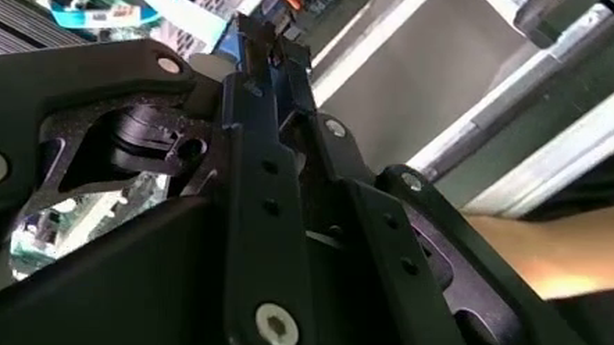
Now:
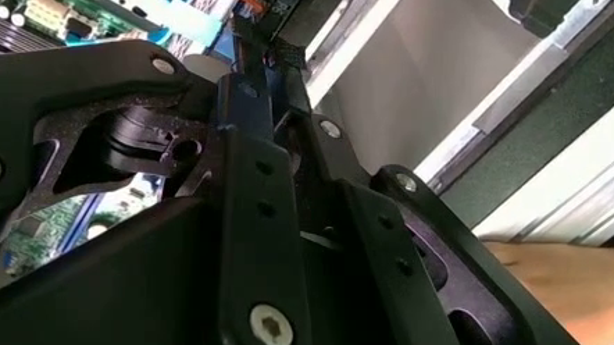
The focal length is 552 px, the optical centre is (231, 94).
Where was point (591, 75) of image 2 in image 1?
[578, 84]
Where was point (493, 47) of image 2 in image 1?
[483, 49]
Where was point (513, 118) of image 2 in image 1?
[508, 117]
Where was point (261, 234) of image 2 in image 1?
on the gripper
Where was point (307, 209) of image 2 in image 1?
on the gripper
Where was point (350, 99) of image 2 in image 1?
hidden
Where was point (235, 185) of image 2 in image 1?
on the gripper
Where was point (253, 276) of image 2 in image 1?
on the gripper
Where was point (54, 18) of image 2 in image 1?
out of view
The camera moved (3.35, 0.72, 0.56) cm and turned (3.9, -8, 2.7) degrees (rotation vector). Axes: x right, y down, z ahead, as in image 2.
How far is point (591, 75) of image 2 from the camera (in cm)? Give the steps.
Same point in image 1: (578, 84)
Lens distortion: small
Without the rotation = (578, 84) rotated by (-3.9, 8, -2.7) degrees = (697, 103)
Parallax in x = 697 - 591 = 106 px
Pixels from centre = 697 - 231 = 466 px
Depth = (focal length * move right - pixels from centre * move ahead) / parallax = (552 * 3.35 - 466 * 0.56) / 106 = (1849.2 - 260.96) / 106 = 1588.24 / 106 = 15.0 cm
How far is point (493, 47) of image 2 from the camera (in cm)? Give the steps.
Same point in image 1: (483, 49)
Lens distortion: small
Without the rotation = (483, 49) rotated by (-3.9, 8, -2.7) degrees = (580, 70)
Parallax in x = 580 - 493 = 87 px
Pixels from centre = 580 - 231 = 349 px
Depth = (focal length * move right - pixels from centre * move ahead) / parallax = (552 * 3.35 - 349 * 0.56) / 87 = (1849.2 - 195.44) / 87 = 1653.76 / 87 = 19.0 cm
